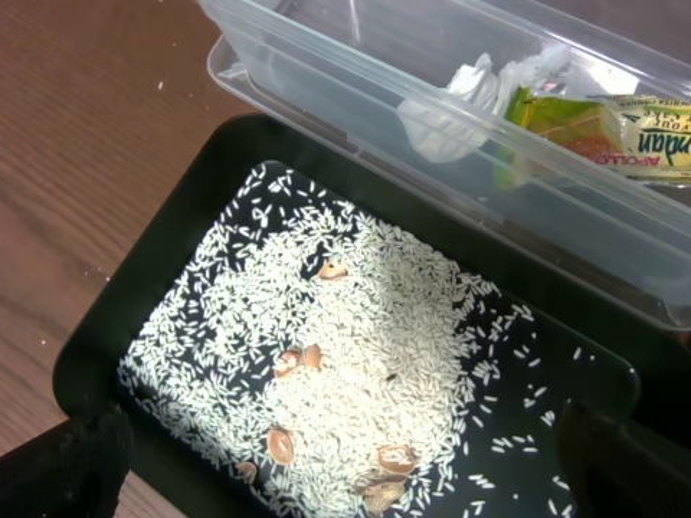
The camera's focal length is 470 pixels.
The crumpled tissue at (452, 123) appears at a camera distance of 189 mm.
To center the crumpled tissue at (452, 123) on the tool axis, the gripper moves 47 mm right and 39 mm up.
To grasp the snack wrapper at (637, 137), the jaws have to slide right.
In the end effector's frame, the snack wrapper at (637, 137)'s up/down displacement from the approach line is 22 mm up.
